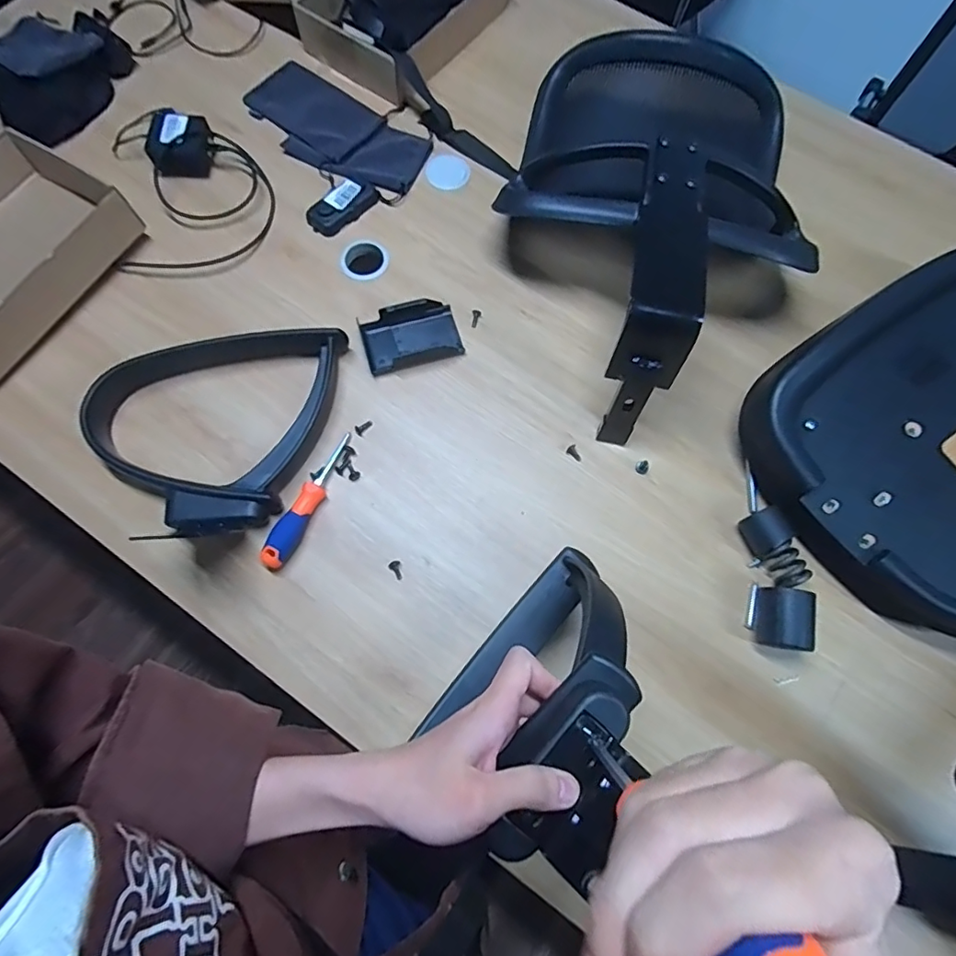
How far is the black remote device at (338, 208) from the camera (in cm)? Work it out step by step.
Edge pixels: (315, 232), (370, 185)
Real size parallel to the image plane ≈ 10.5 cm
Apparent size = √((370 - 315)² + (232 - 185)²) = 72 px
Focal length ≈ 530 px
Depth = focal length × real size / apparent size = 530 × 10.5 / 72 = 77.3 cm
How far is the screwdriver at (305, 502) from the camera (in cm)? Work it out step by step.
Edge pixels: (351, 433), (263, 566)
Real size parallel to the image plane ≈ 19.0 cm
Apparent size = √((351 - 263)² + (566 - 433)²) = 159 px
Depth = focal length × real size / apparent size = 530 × 19.0 / 159 = 63.3 cm
